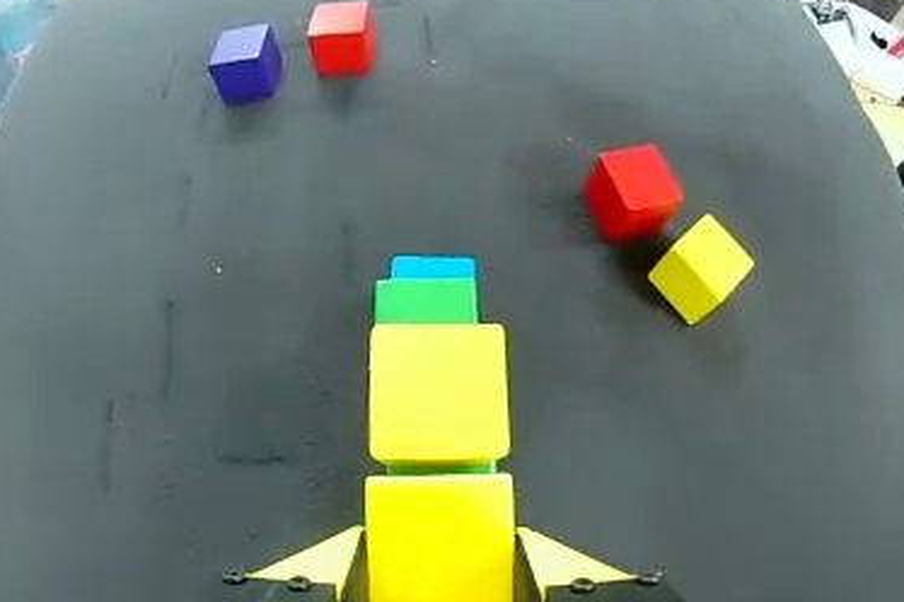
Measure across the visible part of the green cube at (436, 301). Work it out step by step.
True size ≈ 3.1 cm
Edge pixels: (375, 301), (477, 301)
Size in pixels = 477 - 375 = 102 px
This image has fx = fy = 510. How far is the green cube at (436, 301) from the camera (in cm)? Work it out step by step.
Distance from the camera = focal length × true size / size in pixels = 510 × 3.1 / 102 = 15.5 cm
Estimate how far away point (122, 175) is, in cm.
23.6
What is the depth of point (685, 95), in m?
0.253
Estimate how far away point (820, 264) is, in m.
0.223
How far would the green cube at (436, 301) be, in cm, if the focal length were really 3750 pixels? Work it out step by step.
Distance from the camera = focal length × true size / size in pixels = 3750 × 3.1 / 102 = 114.0 cm
